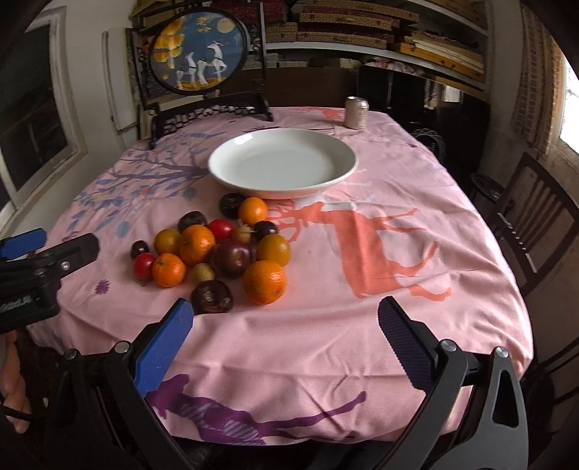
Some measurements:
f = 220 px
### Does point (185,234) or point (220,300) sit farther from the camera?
Point (185,234)

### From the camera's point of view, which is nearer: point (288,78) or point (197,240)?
Point (197,240)

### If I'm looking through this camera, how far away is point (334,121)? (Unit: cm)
60.3 centimeters

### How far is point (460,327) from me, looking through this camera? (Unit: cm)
16.0 centimeters

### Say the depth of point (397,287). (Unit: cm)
20.8 centimeters

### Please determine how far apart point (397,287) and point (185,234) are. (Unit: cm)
23.3 centimeters

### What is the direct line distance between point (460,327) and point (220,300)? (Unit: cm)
23.9 centimeters

